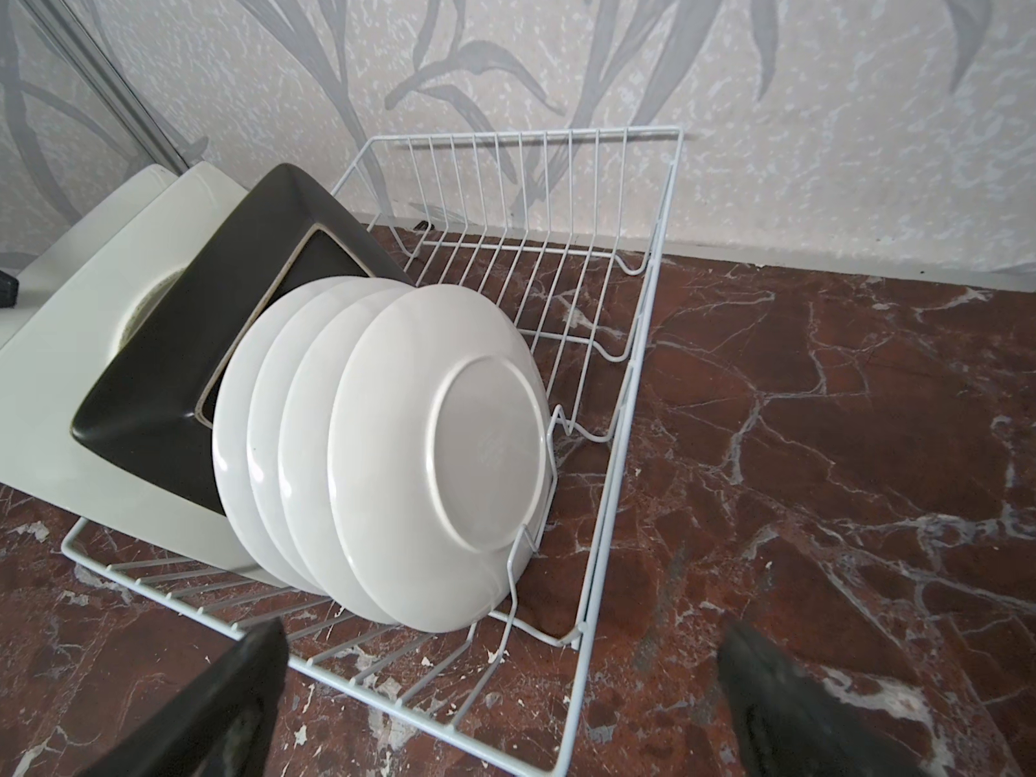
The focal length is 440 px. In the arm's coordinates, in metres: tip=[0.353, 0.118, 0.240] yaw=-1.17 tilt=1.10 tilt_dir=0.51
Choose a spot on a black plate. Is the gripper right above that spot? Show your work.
Black plate: at (289, 238)
Where the gripper would land: (565, 697)
Gap right in the image ≈ -0.136 m
Gap up in the image ≈ 0.218 m
Image right, in the arm's axes = (cos(yaw), sin(yaw)) = (cos(-1.17), sin(-1.17)) = (0.390, -0.921)
Image up, in the arm's axes = (-sin(yaw), cos(yaw)) = (0.921, 0.390)
Move = gap right × image right + gap up × image up = -0.136 × (0.390, -0.921) + 0.218 × (0.921, 0.390) = (0.148, 0.210) m
Target = tip + move = (0.353, 0.118) + (0.148, 0.210) = (0.501, 0.328) m
Distance to move = √(0.148² + 0.210²) = 0.257 m
Lined up (within 0.02 m)? 0.257 ≥ 0.02, so no
